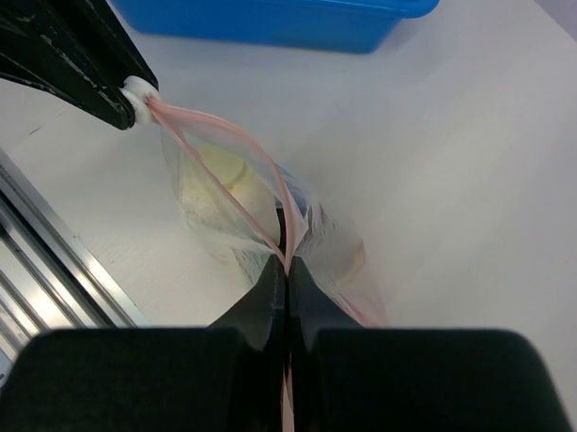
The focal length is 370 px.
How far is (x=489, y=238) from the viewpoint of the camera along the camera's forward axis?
0.472m

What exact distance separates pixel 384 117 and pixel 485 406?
493mm

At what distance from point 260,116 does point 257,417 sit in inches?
17.43

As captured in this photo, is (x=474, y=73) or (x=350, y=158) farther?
(x=474, y=73)

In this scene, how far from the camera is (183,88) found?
46.7cm

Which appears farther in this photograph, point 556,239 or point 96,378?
point 556,239

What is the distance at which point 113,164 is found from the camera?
442 millimetres

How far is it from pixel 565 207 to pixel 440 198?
0.588ft

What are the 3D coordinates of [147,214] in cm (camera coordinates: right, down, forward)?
(-16.7, -0.2, 43.6)

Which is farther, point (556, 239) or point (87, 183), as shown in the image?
point (556, 239)

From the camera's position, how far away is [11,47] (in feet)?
0.382

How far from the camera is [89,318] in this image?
0.409 meters

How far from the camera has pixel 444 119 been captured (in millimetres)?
496

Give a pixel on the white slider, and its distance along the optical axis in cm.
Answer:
[137, 88], 12.7 cm

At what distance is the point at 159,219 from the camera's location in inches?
17.17

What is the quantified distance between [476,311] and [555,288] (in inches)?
4.54

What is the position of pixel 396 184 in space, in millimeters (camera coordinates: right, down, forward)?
(138, -41, 473)

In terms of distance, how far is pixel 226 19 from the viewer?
0.426 metres
